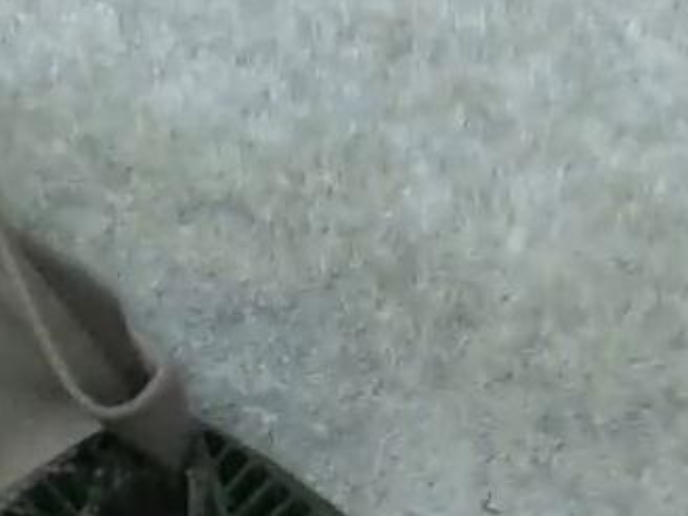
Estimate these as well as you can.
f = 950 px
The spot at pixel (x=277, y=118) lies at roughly 0.180 m from the camera.
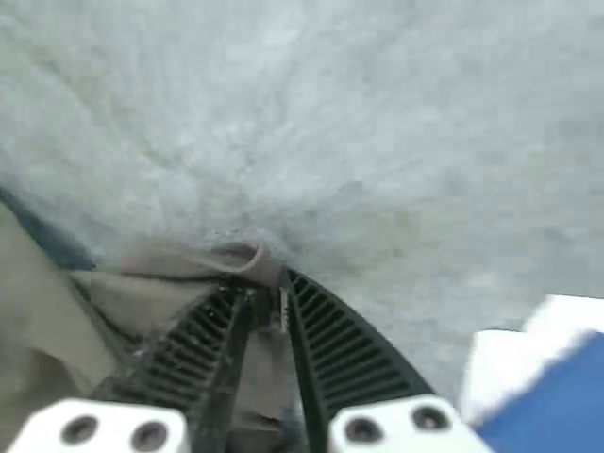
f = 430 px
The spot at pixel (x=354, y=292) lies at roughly 0.162 m from the camera.
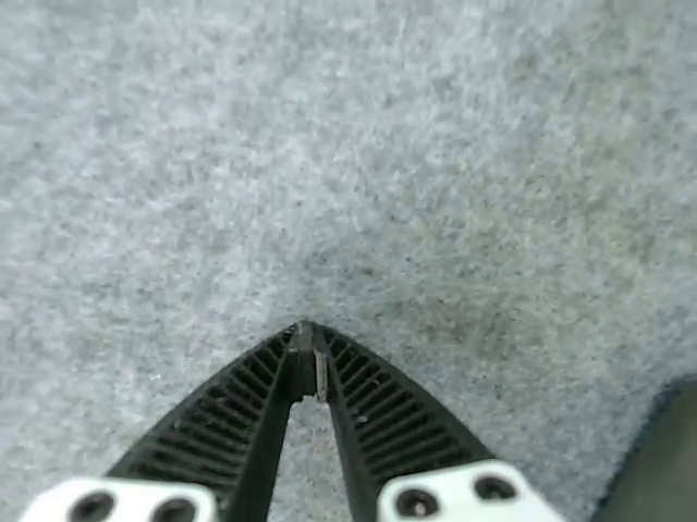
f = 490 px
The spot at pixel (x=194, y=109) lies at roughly 0.104 m from the camera.
